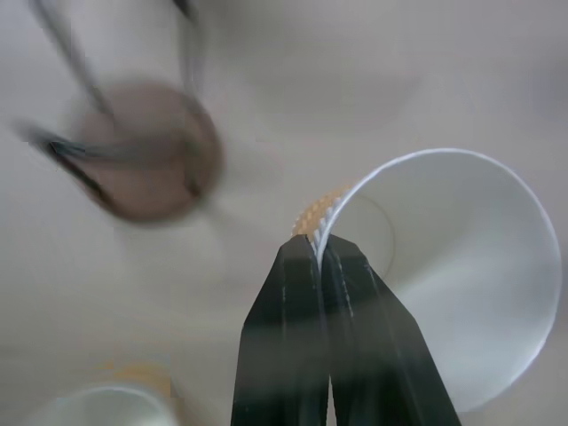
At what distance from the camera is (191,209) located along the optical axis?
0.255 meters

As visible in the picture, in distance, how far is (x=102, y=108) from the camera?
0.245m

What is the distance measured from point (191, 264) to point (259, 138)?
10.9 centimetres

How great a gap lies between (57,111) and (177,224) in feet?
0.364

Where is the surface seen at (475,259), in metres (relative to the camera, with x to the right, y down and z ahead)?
(0.064, 0.015, 0.114)

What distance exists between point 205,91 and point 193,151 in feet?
0.157

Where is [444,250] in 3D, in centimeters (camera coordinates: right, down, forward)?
(6.1, 1.4, 12.9)

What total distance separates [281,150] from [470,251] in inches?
7.32

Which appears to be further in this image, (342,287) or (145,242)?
(145,242)

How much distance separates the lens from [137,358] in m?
0.236

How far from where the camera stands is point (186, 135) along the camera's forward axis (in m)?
0.261

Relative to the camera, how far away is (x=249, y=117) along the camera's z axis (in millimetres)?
275

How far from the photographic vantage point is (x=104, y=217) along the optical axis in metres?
0.238

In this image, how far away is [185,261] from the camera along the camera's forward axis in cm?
25.0

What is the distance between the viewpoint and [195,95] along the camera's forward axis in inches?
10.44

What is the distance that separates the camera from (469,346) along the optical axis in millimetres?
103

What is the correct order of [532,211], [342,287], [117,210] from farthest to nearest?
1. [117,210]
2. [532,211]
3. [342,287]

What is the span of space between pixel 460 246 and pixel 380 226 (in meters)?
0.043

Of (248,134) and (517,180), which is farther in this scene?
(248,134)

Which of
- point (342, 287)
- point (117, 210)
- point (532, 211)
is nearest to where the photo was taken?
point (342, 287)

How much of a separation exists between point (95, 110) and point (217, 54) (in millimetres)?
100

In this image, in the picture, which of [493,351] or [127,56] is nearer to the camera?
[493,351]

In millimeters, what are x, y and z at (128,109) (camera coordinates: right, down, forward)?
(-109, -75, 250)
